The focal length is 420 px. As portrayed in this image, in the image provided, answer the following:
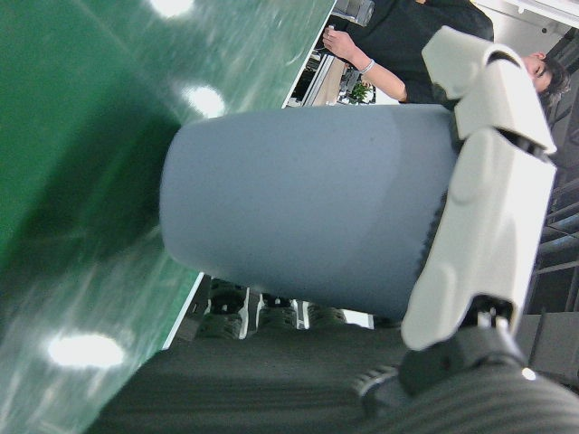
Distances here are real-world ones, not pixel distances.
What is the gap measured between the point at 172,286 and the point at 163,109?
122 mm

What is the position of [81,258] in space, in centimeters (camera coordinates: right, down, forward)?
(-5.7, 1.0, 11.4)

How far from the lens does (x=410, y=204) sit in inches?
3.95

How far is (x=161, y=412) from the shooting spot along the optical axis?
7.7 centimetres

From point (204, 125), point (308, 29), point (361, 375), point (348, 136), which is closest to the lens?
point (361, 375)

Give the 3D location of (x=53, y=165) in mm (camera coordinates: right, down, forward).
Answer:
(-49, -11, 86)

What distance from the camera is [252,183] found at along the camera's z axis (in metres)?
0.112

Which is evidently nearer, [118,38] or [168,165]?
[118,38]

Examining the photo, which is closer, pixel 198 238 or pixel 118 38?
pixel 118 38

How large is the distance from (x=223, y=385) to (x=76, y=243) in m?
0.056

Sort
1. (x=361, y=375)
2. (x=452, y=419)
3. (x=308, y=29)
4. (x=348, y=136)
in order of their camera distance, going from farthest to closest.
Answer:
(x=308, y=29) → (x=348, y=136) → (x=361, y=375) → (x=452, y=419)

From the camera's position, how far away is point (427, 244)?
0.100 m

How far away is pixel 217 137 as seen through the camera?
0.400 ft

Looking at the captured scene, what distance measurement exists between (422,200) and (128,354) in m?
0.157

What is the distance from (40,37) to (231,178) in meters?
0.056

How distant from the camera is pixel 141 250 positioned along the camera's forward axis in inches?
6.05

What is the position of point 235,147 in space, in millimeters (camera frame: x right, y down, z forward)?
(-15, -20, 117)

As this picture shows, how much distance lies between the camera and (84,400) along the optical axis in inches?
6.41

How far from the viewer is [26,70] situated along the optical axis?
6.9 cm

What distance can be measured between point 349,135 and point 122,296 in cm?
10.3

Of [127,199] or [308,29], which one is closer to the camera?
[127,199]

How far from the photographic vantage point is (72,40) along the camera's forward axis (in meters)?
0.076

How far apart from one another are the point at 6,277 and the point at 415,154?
95 mm
